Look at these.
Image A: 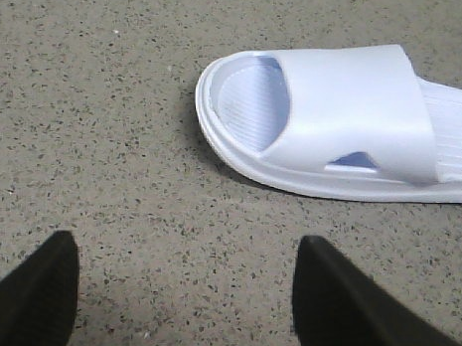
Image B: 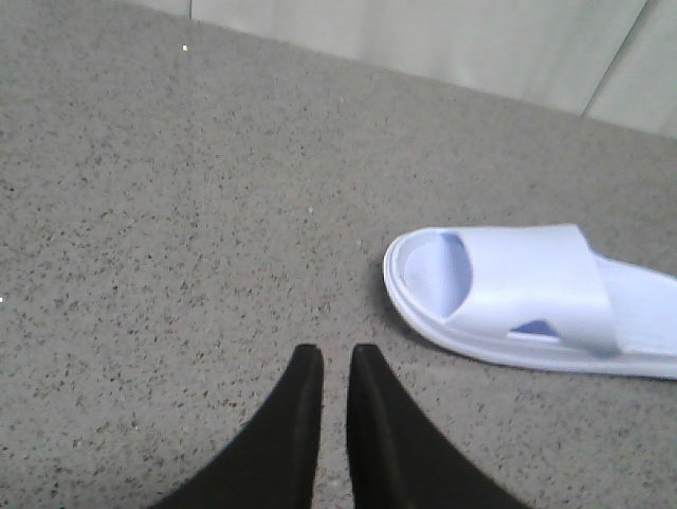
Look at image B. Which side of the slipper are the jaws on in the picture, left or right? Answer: left
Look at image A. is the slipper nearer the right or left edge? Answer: right
